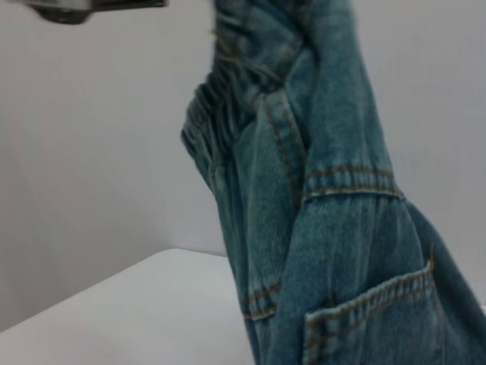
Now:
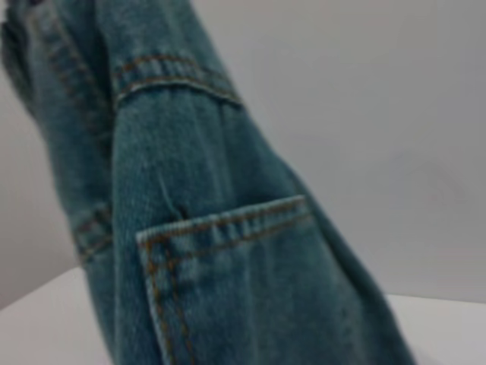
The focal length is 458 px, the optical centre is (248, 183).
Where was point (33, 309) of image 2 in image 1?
[133, 287]
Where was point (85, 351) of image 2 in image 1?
[187, 332]
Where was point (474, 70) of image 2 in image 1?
out of view
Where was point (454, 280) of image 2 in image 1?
out of view
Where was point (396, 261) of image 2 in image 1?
out of view
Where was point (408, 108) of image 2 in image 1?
out of view
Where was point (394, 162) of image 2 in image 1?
out of view
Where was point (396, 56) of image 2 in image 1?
out of view
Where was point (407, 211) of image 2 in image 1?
out of view
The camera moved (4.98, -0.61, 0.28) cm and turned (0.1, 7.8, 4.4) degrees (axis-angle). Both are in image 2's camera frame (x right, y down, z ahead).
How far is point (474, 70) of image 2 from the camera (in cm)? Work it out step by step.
In image 1: out of view, so can't triangulate
Depth by eye: about 28.8 cm
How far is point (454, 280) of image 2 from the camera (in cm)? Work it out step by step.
In image 1: out of view, so can't triangulate
Depth by eye: about 36.6 cm
